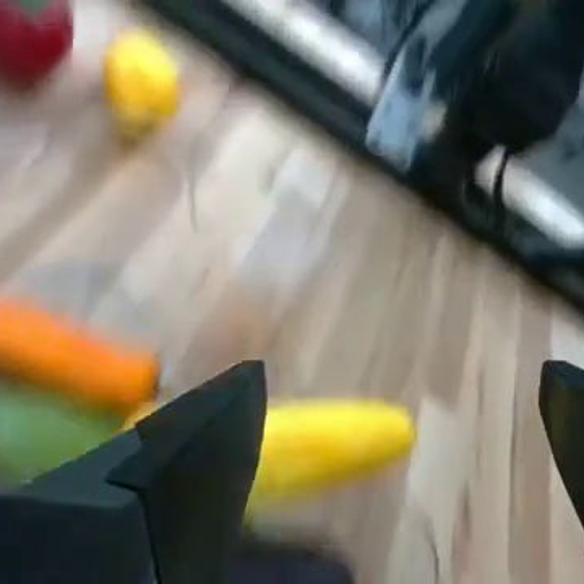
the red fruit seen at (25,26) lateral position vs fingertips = Left by 21.0 cm.
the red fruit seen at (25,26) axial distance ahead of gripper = 24.5 cm.
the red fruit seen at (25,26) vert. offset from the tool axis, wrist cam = Up by 10.0 cm.
